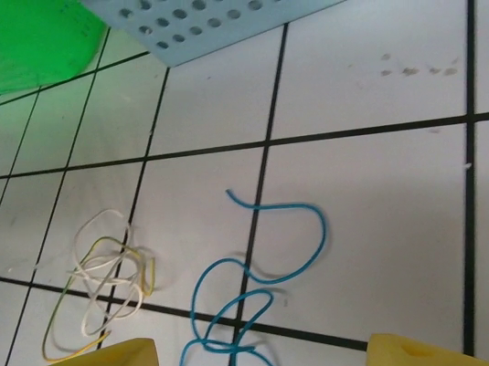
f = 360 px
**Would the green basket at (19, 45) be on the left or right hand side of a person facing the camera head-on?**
Right.

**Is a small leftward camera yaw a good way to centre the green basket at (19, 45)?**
Yes.

